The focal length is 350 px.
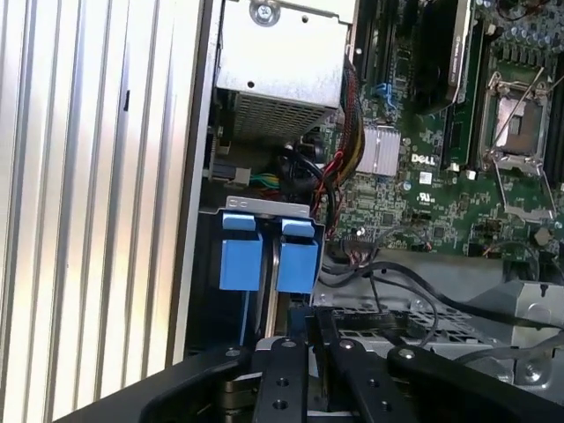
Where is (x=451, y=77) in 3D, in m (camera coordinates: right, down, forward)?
(0.134, -0.109, 0.272)

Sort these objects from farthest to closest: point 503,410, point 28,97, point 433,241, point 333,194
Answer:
point 433,241 → point 28,97 → point 333,194 → point 503,410

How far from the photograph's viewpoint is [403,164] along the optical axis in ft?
1.117

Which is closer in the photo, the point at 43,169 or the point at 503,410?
the point at 503,410

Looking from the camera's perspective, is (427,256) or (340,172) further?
(427,256)

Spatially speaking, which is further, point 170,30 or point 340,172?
point 170,30

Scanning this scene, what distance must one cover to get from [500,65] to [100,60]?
388 millimetres

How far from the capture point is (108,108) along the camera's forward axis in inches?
12.27

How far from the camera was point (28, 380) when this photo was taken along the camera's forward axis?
301 mm

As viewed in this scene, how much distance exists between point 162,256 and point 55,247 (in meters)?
0.091

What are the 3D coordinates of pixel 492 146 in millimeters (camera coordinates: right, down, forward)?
(214, -71, 352)

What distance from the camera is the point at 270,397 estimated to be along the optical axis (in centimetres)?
7.9

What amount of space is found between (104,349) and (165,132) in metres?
0.207

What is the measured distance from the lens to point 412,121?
340mm

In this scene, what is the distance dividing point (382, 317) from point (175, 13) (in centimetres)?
33.5

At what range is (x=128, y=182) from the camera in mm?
318

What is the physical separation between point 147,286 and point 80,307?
59 mm

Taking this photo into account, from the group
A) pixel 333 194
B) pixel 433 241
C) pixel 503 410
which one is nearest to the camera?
pixel 503 410

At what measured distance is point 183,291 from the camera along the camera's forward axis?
16.2 cm

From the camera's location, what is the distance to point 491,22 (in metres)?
0.336

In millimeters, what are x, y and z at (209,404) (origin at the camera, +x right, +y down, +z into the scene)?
(-20, 53, 97)

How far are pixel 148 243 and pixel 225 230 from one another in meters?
0.172

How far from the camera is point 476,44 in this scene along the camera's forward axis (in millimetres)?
324
